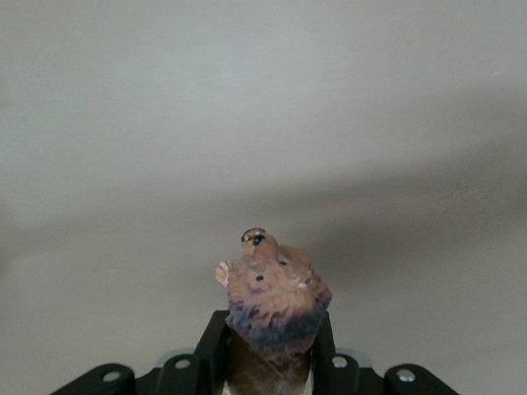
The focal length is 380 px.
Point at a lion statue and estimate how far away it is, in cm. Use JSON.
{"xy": [269, 314], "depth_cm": 12.3}
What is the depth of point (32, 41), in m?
0.346
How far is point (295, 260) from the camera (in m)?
0.141
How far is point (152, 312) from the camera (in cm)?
38.9
